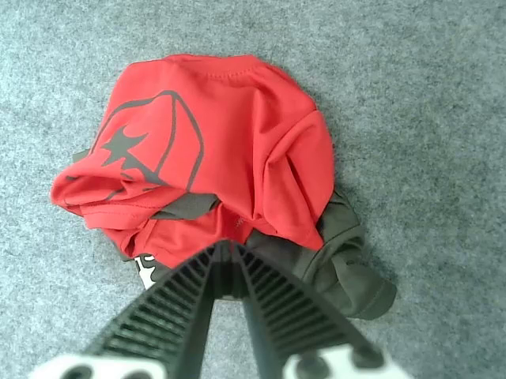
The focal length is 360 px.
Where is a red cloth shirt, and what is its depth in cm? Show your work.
Position in the image: (227, 128)
Endpoints: (60, 175), (330, 142)
Apparent size = √((330 - 60)² + (175 - 142)²) = 272 px
Physical size ≈ 18.0 cm
Distance from the camera = focal length × physical size / apparent size = 360 × 18.0 / 272 = 23.8 cm
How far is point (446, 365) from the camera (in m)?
0.27
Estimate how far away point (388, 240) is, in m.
0.28
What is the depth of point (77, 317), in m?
0.30
